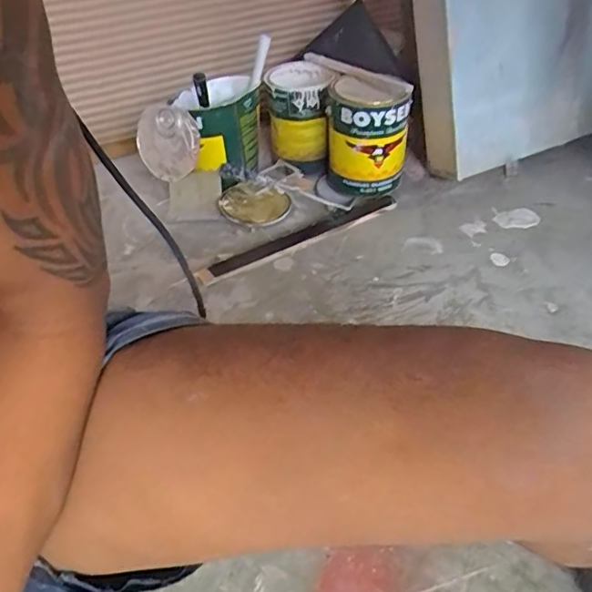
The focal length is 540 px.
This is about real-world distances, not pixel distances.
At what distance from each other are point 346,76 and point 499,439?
1.096m

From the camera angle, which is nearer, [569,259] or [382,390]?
[382,390]

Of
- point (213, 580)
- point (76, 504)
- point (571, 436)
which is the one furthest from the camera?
point (213, 580)

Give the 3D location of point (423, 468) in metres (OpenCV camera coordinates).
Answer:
(0.057, 0.077, 0.240)

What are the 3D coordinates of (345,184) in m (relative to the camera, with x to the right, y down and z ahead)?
(0.111, -0.249, 1.198)

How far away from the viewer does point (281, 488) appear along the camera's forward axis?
0.275m

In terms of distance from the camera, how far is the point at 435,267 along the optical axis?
1003mm

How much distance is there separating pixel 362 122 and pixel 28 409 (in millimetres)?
892

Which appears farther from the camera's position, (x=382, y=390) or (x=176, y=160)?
(x=176, y=160)

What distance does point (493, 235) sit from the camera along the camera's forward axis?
42.84 inches

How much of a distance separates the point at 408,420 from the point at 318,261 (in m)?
0.802

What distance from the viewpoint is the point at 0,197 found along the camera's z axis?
216mm

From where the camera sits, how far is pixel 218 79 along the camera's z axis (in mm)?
1241

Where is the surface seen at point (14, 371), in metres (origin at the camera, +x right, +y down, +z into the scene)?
(-0.162, 0.043, 0.308)

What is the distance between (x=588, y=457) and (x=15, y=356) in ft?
0.982

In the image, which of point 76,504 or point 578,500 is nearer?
point 578,500

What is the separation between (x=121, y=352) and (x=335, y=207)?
2.797 feet

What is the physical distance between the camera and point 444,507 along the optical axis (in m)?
0.242

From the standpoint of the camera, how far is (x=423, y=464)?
0.240 meters

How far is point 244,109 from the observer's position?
118.5 centimetres

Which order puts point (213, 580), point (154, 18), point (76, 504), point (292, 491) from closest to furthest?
point (292, 491) < point (76, 504) < point (213, 580) < point (154, 18)

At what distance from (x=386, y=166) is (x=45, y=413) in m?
0.973

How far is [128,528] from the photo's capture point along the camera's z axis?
1.058 feet
